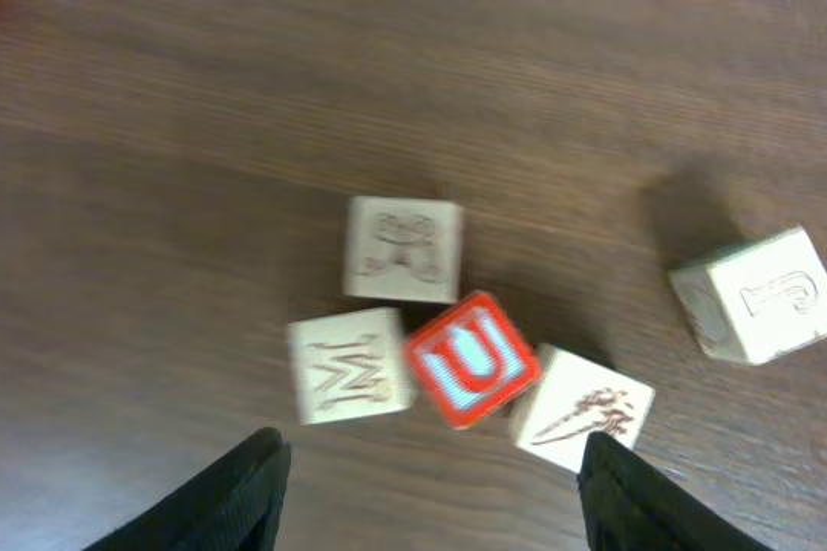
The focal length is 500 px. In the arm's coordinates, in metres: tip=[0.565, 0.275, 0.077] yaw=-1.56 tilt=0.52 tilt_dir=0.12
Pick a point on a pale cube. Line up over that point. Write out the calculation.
Pale cube: pixel (354, 383)
Where the gripper would land: (441, 411)
Error right in the picture ≈ -0.026 m
Error up in the picture ≈ 0.007 m
Picture right, in the arm's axes = (cos(yaw), sin(yaw)) = (cos(-1.56), sin(-1.56)) = (0.011, -1.000)
Picture up, in the arm's axes = (-sin(yaw), cos(yaw)) = (1.000, 0.011)
Move = error right × picture right + error up × picture up = -0.026 × (0.011, -1.000) + 0.007 × (1.000, 0.011) = (0.007, 0.026) m
Target = tip + move = (0.565, 0.275) + (0.007, 0.026) = (0.572, 0.301) m
Distance to move = √(0.007² + 0.026²) = 0.027 m
Lined up to begin with (within 0.02 m)? 0.027 ≥ 0.02, so no
